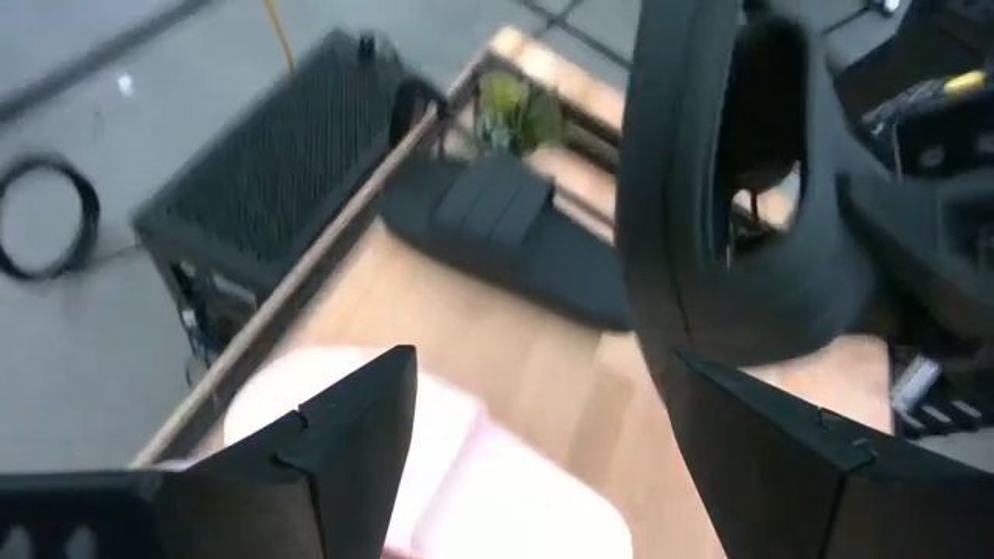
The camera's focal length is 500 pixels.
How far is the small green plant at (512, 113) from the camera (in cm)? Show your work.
True size ≈ 10.6 cm
Edge pixels: (478, 109), (565, 120)
Size in pixels = sqrt((565 - 478)^2 + (120 - 109)^2) = 88 px
Depth = focal length * true size / size in pixels = 500 * 10.6 / 88 = 60.2 cm
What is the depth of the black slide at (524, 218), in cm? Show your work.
True size ≈ 9.1 cm
Edge pixels: (496, 284), (543, 177)
Size in pixels = sqrt((543 - 496)^2 + (284 - 177)^2) = 117 px
Depth = focal length * true size / size in pixels = 500 * 9.1 / 117 = 38.9 cm
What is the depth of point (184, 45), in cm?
164.3
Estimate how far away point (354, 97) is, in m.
0.997
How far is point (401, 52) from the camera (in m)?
1.959
